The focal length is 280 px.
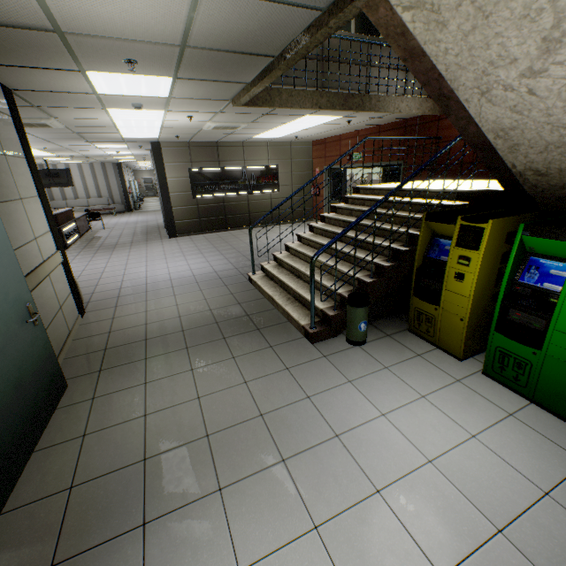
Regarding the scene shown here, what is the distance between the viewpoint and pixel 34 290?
10.8 feet

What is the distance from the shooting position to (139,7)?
2.09 m

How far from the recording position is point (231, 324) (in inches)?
169

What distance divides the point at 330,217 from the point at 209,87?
3.06m

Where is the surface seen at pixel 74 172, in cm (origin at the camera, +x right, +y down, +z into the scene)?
(-1350, -714, 1834)

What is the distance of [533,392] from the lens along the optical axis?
8.55ft

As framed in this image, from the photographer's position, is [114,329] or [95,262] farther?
[95,262]

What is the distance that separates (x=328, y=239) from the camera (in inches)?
214

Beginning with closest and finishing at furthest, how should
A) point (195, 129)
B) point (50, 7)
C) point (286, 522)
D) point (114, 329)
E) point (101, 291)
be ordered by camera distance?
point (286, 522) < point (50, 7) < point (114, 329) < point (101, 291) < point (195, 129)

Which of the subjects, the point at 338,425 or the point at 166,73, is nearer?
the point at 338,425

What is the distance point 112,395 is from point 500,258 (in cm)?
428

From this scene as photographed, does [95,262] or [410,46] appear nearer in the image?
[410,46]

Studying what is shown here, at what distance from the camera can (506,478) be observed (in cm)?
202

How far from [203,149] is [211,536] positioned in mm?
10917

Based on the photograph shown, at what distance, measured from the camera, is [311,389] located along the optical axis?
2.93 metres

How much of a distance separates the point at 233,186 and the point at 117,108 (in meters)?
6.18

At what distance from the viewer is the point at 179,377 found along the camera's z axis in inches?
126

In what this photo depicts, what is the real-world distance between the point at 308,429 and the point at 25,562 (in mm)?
1972

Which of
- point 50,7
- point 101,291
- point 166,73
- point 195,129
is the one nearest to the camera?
point 50,7

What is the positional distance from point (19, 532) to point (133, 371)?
1603mm

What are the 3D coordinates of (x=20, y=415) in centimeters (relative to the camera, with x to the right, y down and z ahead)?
(-211, 106, 228)

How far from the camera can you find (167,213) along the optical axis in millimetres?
10391

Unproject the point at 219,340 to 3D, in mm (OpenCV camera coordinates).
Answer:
(-871, 786, 3898)
